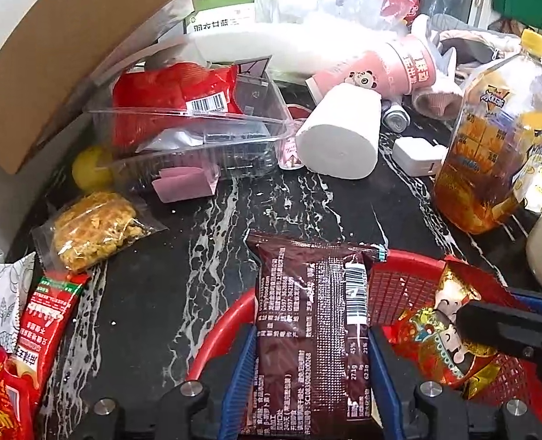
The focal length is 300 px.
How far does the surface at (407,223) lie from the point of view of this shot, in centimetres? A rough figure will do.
25
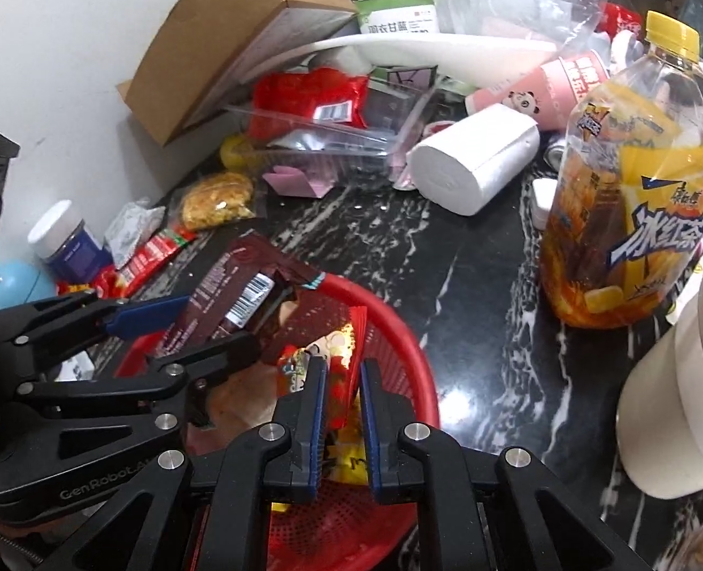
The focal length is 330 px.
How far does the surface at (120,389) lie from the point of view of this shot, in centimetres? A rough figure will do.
9
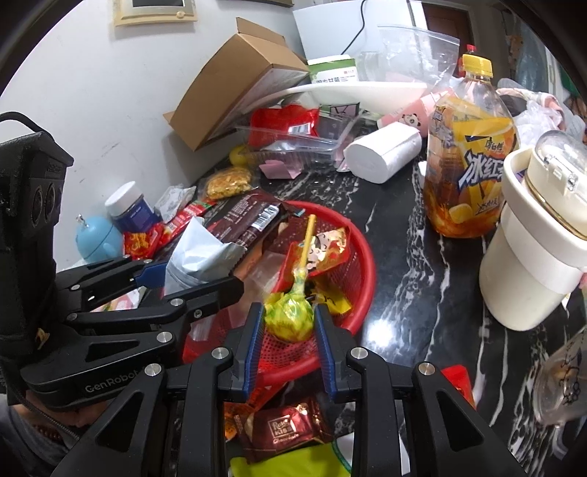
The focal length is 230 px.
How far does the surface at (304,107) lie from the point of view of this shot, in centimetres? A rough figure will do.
37
